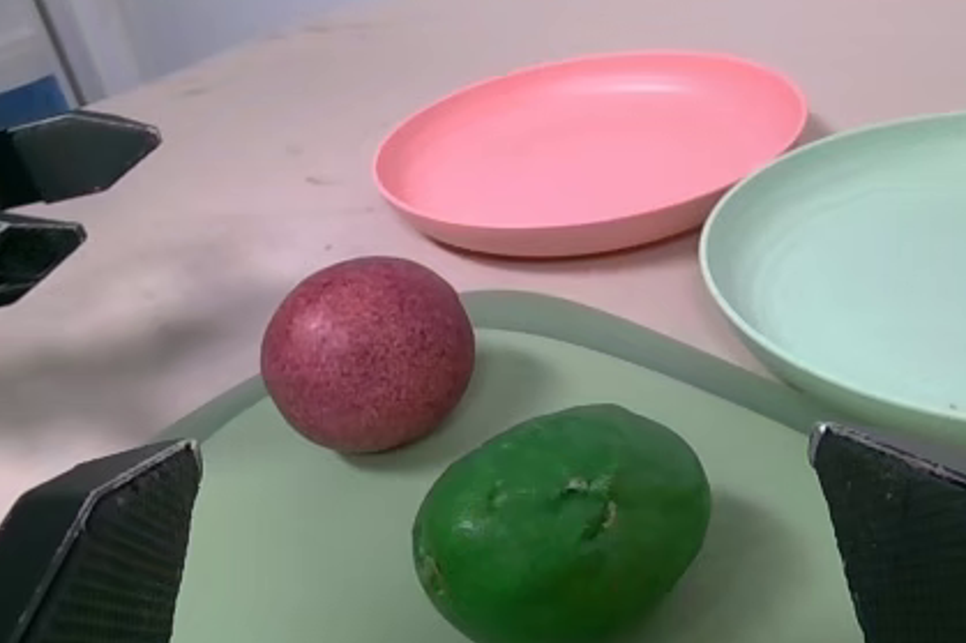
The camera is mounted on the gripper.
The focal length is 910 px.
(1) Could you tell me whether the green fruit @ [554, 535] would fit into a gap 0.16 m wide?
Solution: Yes.
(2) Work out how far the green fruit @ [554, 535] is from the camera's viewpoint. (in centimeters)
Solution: 18.7 cm.
